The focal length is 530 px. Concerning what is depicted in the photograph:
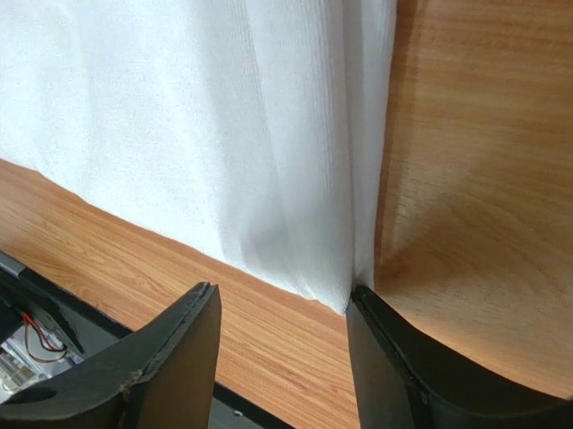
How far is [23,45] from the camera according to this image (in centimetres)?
15.8

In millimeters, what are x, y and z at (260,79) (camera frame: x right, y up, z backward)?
(-5, 28, -109)

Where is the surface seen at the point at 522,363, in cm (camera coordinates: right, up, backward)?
(6.0, -3.8, -13.2)

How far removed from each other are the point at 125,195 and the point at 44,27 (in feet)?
0.19

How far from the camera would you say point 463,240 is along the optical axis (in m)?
0.12

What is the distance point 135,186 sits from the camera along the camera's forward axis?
0.17 meters

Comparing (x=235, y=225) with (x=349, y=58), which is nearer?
(x=349, y=58)

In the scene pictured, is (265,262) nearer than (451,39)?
No

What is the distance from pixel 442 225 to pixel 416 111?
0.03 m

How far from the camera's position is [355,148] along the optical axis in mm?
109

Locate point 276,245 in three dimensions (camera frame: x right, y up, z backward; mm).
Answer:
(-3, -9, -145)

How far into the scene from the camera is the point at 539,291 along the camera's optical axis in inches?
4.42

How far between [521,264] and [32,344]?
0.57 metres

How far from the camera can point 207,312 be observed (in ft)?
0.42

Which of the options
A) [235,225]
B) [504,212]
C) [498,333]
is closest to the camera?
[504,212]

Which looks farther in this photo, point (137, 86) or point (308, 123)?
point (137, 86)

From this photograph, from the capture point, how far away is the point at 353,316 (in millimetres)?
132

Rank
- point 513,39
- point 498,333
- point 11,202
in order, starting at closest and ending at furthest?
point 513,39
point 498,333
point 11,202

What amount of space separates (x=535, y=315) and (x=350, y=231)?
46 mm

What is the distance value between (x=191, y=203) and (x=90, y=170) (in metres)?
0.05

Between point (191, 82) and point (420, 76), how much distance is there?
0.05 metres

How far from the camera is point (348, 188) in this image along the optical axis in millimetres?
116

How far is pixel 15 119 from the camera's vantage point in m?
0.19
